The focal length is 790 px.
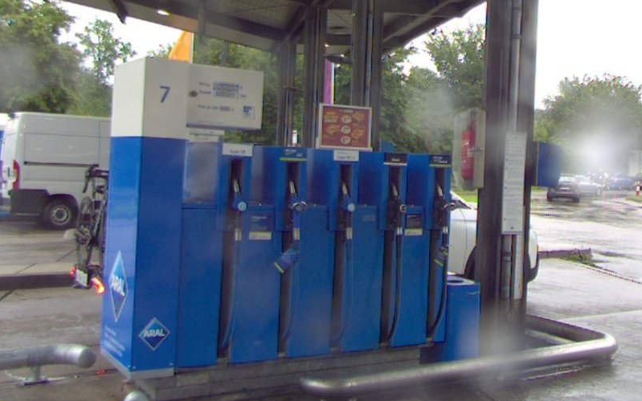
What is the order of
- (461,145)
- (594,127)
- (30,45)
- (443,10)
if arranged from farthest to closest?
(594,127) > (30,45) > (443,10) > (461,145)

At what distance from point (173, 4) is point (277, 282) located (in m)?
17.9

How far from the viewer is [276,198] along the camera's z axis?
5.11 m

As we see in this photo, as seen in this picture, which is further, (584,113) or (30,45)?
(584,113)

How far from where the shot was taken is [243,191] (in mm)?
5439

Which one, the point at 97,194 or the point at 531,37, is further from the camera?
the point at 531,37

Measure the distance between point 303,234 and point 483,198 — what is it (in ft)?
6.02

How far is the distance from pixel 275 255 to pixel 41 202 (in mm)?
13710

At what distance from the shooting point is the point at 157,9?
24681 mm

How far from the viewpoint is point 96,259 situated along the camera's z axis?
458cm

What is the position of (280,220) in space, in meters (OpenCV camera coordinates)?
(-0.25, 0.12, 5.11)

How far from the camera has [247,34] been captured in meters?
26.5

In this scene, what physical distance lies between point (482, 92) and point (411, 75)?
159 feet

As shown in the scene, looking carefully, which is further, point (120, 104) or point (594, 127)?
point (594, 127)

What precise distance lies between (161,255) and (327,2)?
553 inches

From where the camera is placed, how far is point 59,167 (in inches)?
694

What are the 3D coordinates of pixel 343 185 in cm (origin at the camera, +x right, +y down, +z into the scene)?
(15, -10, 525)

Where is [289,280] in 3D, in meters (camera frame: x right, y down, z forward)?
(-0.19, 0.49, 5.09)

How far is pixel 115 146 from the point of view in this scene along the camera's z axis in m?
4.97

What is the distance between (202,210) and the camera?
4.87m

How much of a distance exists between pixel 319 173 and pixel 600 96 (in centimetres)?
7455

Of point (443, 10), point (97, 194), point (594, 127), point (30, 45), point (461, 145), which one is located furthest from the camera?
point (594, 127)

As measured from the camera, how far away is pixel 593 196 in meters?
55.6
